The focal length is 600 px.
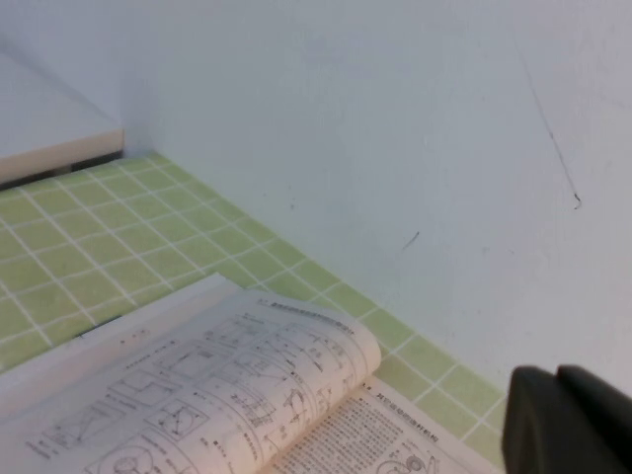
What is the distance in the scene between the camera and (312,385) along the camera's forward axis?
1.460ft

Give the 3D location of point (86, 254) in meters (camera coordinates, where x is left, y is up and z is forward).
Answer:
(0.212, -0.003, 0.562)

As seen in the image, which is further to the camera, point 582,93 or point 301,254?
point 301,254

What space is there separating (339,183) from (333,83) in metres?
0.091

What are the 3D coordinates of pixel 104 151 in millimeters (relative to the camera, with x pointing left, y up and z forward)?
(276, 131, 794)

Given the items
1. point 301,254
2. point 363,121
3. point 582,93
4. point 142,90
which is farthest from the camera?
point 142,90

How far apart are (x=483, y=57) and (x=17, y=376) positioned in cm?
40.1

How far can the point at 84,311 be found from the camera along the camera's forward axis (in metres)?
0.503

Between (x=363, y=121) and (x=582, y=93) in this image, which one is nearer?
(x=582, y=93)

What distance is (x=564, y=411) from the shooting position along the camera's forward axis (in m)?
0.097

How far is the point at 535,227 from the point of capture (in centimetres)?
45.0

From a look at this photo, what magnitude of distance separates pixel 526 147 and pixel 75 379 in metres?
0.365

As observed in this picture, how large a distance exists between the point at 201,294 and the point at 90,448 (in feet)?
0.605

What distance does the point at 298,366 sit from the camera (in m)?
0.457

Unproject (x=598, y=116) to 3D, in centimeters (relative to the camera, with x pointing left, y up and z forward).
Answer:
(-18.4, 8.7, 39.0)

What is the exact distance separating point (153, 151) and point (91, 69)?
0.470 feet

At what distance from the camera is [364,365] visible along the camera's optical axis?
0.481m

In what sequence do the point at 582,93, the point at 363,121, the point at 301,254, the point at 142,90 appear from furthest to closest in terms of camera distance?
the point at 142,90, the point at 301,254, the point at 363,121, the point at 582,93

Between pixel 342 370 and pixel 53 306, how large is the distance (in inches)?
9.65

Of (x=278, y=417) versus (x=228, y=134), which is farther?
(x=228, y=134)

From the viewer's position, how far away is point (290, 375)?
1.474 ft

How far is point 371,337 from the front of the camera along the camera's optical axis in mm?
497

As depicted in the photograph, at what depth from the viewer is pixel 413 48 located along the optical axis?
17.89 inches
